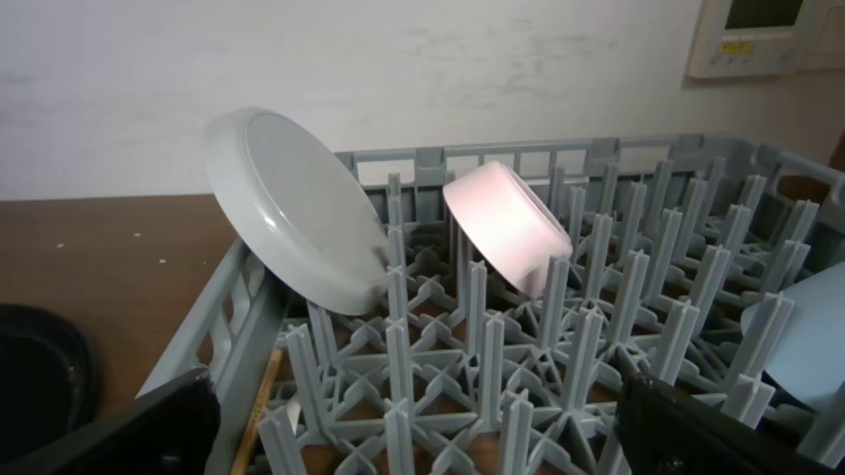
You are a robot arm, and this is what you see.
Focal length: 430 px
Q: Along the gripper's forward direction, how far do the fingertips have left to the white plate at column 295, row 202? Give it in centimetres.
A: 19.2 cm
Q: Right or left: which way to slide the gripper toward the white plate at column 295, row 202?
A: left
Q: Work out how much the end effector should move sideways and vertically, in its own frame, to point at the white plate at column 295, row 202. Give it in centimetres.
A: 8.2 cm to the left and 2.5 cm down
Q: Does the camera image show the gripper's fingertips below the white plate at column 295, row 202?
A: yes
